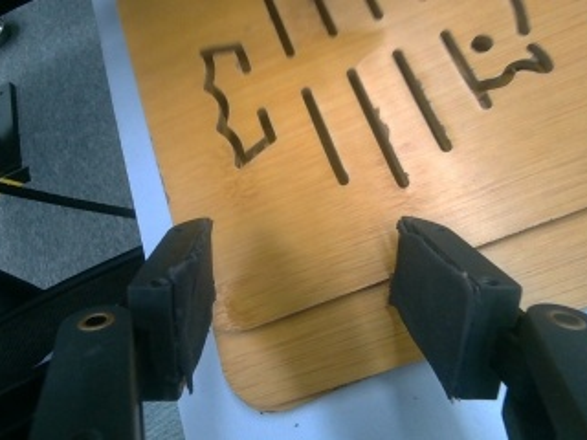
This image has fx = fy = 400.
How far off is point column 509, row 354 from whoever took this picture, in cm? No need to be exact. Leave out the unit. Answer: 7
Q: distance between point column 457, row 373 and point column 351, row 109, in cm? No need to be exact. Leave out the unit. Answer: 9
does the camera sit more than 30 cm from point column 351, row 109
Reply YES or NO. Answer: NO
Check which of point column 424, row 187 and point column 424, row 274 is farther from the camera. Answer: point column 424, row 187
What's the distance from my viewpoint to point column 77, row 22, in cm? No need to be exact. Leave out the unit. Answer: 110
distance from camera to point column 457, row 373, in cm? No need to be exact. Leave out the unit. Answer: 7
